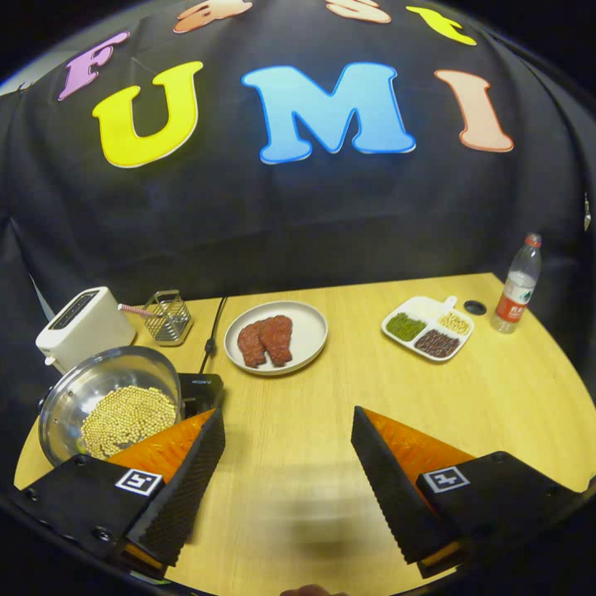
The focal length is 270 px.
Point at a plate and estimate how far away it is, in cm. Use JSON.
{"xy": [309, 321], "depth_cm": 56.2}
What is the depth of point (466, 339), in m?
0.424
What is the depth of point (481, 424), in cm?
27.6
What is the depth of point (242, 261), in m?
0.666
